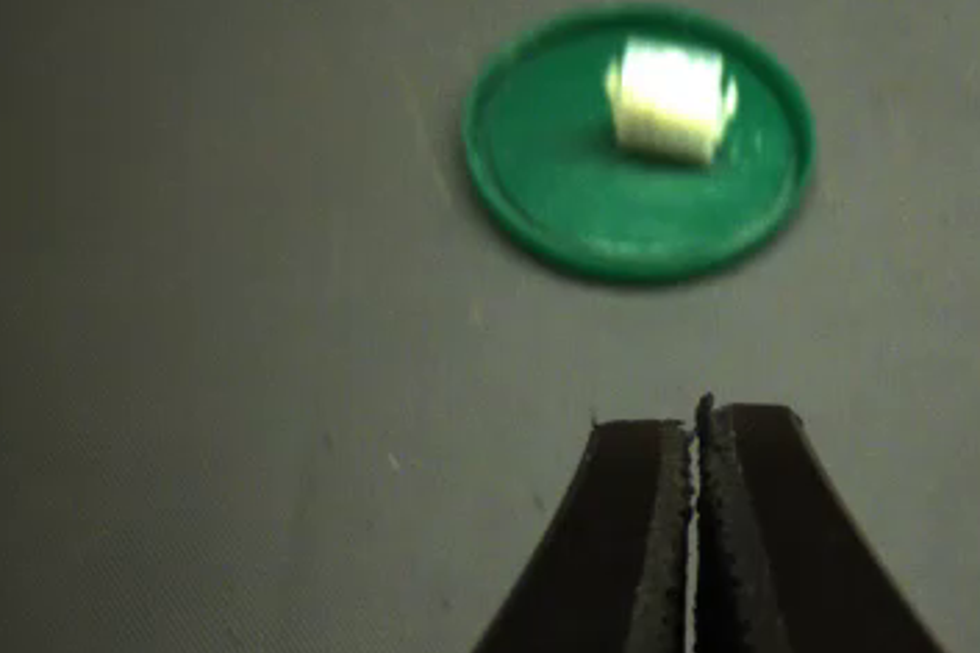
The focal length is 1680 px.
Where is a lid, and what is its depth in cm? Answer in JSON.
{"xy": [592, 201], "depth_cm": 40.0}
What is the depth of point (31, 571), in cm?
33.2
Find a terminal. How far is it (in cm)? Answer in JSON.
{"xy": [664, 98], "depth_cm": 39.8}
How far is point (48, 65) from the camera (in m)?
0.421
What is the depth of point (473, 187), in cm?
40.6
